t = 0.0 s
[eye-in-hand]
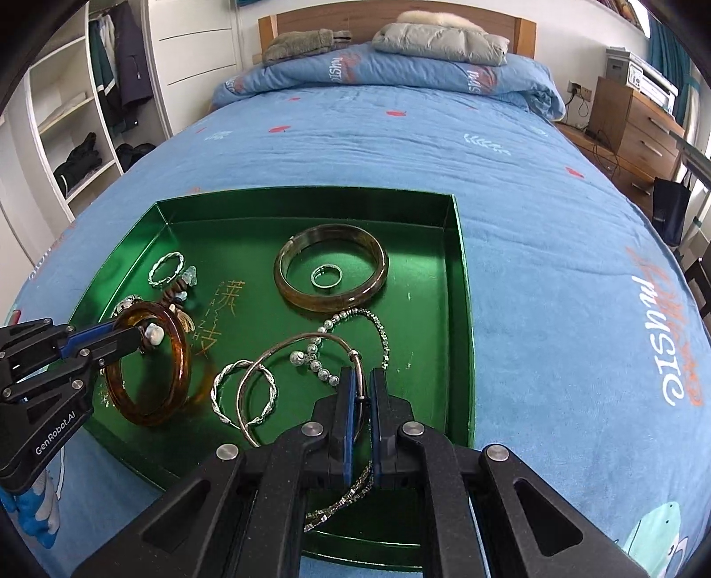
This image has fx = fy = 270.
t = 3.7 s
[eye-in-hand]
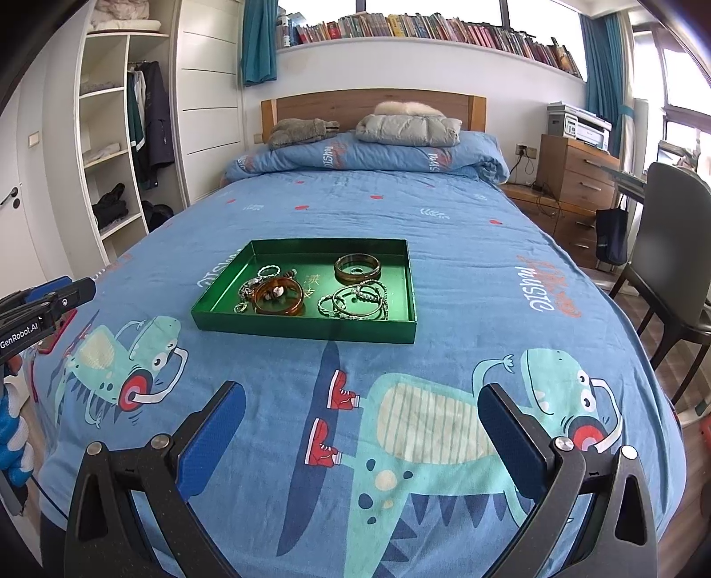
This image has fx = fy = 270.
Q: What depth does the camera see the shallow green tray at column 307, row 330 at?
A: It's about 0.323 m away.
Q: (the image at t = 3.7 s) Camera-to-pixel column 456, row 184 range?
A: About 1.112 m.
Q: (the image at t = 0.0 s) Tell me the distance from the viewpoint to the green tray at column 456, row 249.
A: It's roughly 0.161 m from the lens.
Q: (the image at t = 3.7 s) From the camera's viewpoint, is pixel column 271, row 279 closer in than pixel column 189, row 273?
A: yes
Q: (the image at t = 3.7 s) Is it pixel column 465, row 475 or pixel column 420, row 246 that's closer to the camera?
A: I'd say pixel column 465, row 475.
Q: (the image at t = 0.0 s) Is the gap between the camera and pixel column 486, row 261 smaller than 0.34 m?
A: yes
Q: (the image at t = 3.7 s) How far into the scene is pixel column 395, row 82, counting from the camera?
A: 1.395 m or so.
